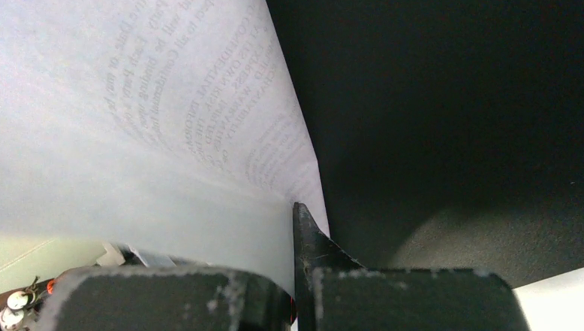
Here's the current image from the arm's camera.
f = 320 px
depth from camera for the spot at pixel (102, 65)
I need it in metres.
0.106
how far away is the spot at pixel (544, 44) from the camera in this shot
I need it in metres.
0.069
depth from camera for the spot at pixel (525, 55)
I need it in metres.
0.072
